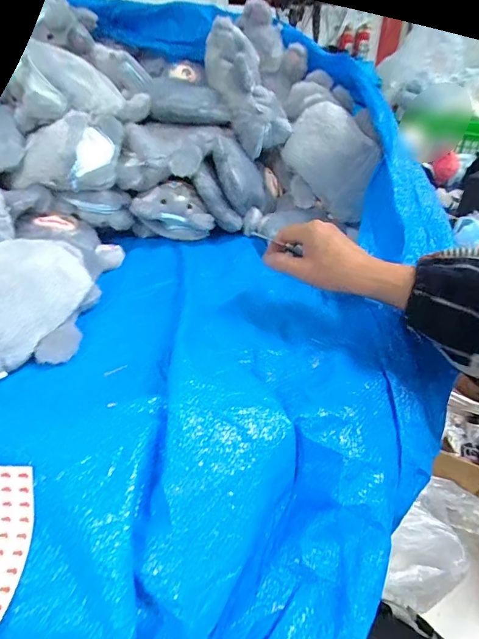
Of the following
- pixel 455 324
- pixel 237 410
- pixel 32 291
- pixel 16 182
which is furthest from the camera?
pixel 16 182

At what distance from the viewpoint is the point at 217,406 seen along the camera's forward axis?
279 millimetres

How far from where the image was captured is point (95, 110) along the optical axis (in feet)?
1.78

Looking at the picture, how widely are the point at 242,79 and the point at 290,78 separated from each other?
116 mm

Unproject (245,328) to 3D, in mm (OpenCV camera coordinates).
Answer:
(6, 11, 430)

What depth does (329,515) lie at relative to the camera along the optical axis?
10.89 inches

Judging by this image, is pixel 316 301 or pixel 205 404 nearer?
pixel 205 404

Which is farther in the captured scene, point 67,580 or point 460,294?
point 460,294

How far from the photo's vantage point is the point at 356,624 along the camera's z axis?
0.792 feet

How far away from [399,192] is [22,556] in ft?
1.62

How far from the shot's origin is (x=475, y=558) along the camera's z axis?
0.72m

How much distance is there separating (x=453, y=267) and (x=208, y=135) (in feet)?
1.28

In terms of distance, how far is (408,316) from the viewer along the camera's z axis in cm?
33.8

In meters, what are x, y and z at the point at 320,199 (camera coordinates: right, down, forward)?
(0.124, -0.183, 0.588)

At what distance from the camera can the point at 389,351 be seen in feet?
1.21

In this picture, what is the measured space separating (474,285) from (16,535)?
370mm

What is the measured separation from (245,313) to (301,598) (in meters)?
0.28

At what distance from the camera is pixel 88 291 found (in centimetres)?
42.9

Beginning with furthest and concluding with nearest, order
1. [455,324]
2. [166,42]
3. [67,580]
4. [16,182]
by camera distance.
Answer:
[166,42] > [16,182] > [455,324] > [67,580]

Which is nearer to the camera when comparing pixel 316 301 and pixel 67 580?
pixel 67 580

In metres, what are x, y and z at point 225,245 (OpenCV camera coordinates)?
(-0.022, -0.118, 0.614)

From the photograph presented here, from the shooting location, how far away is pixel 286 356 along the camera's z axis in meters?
0.39

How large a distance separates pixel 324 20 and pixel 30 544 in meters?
1.85
